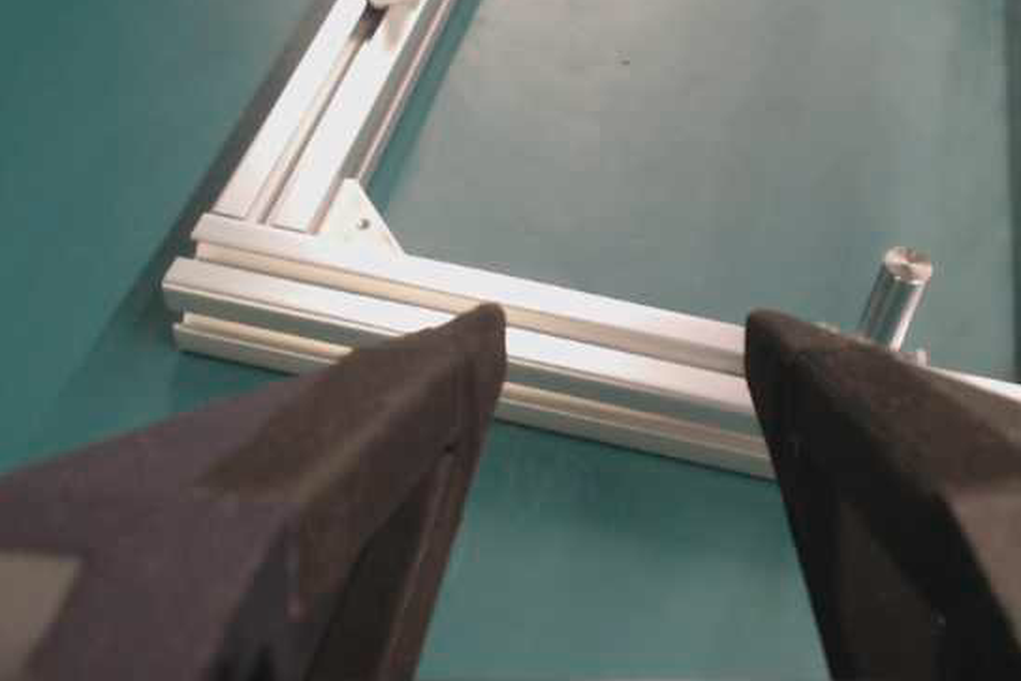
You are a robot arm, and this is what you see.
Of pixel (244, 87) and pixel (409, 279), pixel (244, 87) is lower.
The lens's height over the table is 0.294 m.
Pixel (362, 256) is 0.027 m above the table.
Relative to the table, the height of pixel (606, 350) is 0.024 m.
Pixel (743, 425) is 0.019 m above the table.
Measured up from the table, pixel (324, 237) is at 0.027 m.
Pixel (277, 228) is 0.023 m above the table.
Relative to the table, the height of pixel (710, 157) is 0.000 m.
